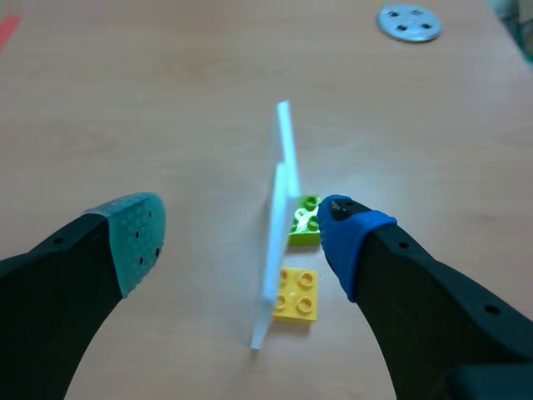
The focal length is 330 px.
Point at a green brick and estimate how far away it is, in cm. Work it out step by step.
Pixel: (305, 225)
Edges: (303, 245), (304, 196)
Span in the image = √((304 − 303)² + (245 − 196)²) = 49 px
Physical span ≈ 3.7 cm
Depth = focal length × physical span ÷ span in the image = 330 × 3.7 ÷ 49 = 24.9 cm
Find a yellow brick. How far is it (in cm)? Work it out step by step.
Pixel: (295, 303)
Edges: (294, 319), (298, 268)
Span in the image = √((298 − 294)² + (319 − 268)²) = 51 px
Physical span ≈ 3.2 cm
Depth = focal length × physical span ÷ span in the image = 330 × 3.2 ÷ 51 = 20.7 cm
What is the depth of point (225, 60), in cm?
35.8
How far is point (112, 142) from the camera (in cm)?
29.4
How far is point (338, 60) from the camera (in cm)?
36.5
